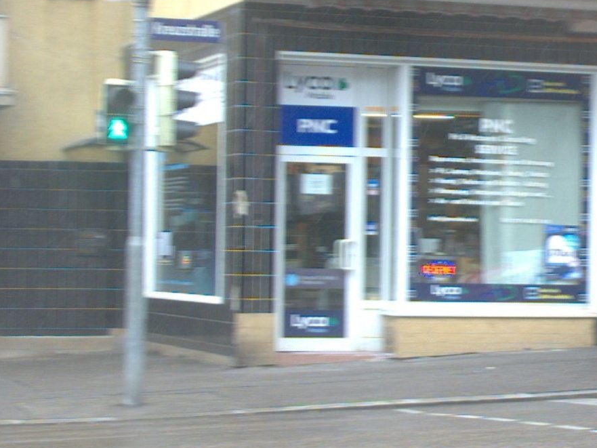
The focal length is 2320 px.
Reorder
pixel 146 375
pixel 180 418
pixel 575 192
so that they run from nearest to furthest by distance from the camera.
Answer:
pixel 180 418 → pixel 146 375 → pixel 575 192

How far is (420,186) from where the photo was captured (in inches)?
976

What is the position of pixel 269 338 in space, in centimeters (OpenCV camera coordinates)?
(-31, 119, 2431)

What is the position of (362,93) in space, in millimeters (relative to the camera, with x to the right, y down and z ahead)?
(687, -1405, 25123)

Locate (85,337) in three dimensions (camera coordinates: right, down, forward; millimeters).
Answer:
(-2717, 1446, 29765)

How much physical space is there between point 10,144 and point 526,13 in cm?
796

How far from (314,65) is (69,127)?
5.70 metres

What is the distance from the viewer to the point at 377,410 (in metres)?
20.5

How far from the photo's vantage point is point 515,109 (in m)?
25.3

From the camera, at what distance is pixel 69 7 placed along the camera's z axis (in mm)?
29747

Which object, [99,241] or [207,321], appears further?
[99,241]

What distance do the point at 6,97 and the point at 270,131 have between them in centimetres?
516

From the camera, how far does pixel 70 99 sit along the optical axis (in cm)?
2972

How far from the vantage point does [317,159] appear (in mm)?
24956

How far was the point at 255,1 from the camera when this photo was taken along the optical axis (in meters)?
24.5

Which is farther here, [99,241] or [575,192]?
[99,241]

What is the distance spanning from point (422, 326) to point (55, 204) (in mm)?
6718

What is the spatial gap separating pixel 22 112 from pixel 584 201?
25.8 ft

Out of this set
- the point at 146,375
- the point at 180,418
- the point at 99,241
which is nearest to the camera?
the point at 180,418

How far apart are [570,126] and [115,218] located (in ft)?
22.8

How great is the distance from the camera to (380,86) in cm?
2517

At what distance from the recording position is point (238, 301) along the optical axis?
2476cm

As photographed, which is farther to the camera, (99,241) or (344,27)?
(99,241)
